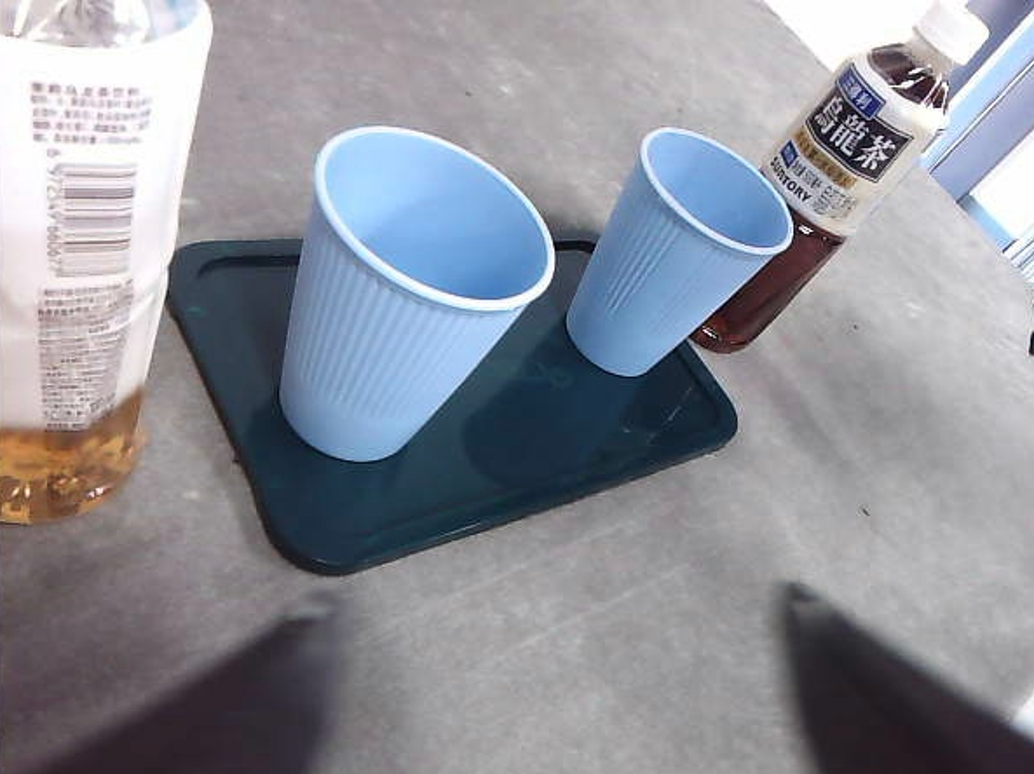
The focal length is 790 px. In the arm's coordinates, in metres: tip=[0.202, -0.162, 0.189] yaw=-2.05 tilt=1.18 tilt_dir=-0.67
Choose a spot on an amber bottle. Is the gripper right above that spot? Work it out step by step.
Amber bottle: at (77, 260)
Where the gripper would land: below the image
Gap right in the image ≈ -0.106 m
Gap up in the image ≈ 0.094 m
Image right, in the arm's axes = (cos(yaw), sin(yaw)) = (cos(-2.05), sin(-2.05)) = (-0.461, -0.887)
Image up, in the arm's axes = (-sin(yaw), cos(yaw)) = (0.887, -0.461)
Move = gap right · image right + gap up · image up = -0.106 · (-0.461, -0.887) + 0.094 · (0.887, -0.461) = (0.132, 0.051) m
New position = tip + move = (0.202, -0.162) + (0.132, 0.051) = (0.334, -0.111) m
Distance to move = √(0.132² + 0.051²) = 0.142 m
Lined up (within 0.02 m)? 0.142 ≥ 0.02, so no
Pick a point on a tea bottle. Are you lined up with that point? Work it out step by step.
Tea bottle: at (829, 175)
Where the gripper would land: below the image
Gap right in the image ≈ 0.167 m
Gap up in the image ≈ 0.320 m
Image right, in the arm's axes = (cos(yaw), sin(yaw)) = (cos(-2.05), sin(-2.05)) = (-0.461, -0.887)
Image up, in the arm's axes = (-sin(yaw), cos(yaw)) = (0.887, -0.461)
Move = gap right · image right + gap up · image up = 0.167 · (-0.461, -0.887) + 0.320 · (0.887, -0.461) = (0.207, -0.296) m
New position = tip + move = (0.202, -0.162) + (0.207, -0.296) = (0.409, -0.458) m
Distance to move = √(0.207² + (-0.296)²) = 0.361 m
Lined up (within 0.02 m)? 0.361 ≥ 0.02, so no
